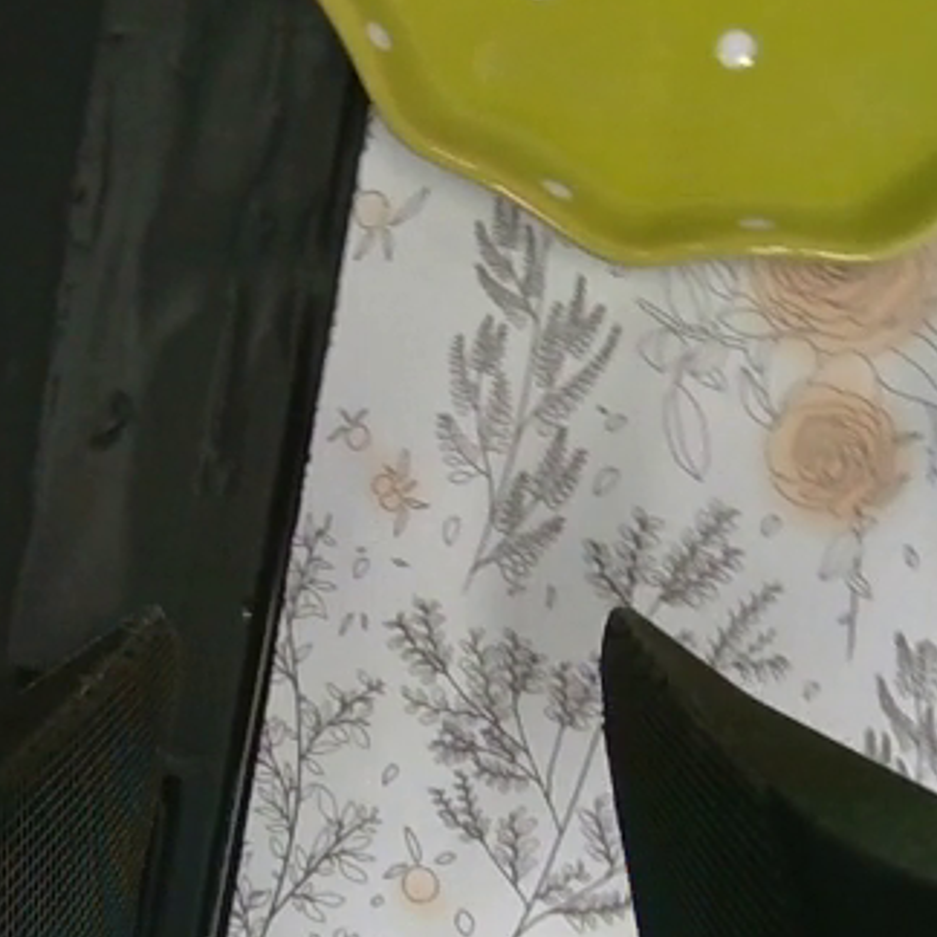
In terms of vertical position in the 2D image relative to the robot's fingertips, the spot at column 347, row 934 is further down.
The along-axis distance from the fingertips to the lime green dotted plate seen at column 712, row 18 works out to 0.142 m.
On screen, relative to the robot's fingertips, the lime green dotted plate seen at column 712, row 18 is higher.
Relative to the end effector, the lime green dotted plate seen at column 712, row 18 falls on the right.
